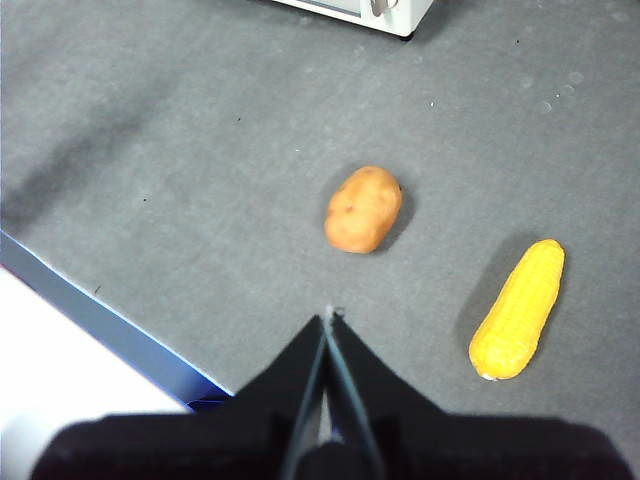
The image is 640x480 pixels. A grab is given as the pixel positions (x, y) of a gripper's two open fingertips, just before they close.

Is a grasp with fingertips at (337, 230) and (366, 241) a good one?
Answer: No

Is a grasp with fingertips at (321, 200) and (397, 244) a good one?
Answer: Yes

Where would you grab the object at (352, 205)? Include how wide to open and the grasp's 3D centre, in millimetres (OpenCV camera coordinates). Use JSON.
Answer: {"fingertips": [[329, 198], [402, 230]], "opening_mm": 80, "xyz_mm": [35, -24, 435]}

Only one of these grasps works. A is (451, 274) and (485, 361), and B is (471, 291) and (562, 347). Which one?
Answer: B

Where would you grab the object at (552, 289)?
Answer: [[485, 291], [555, 330]]

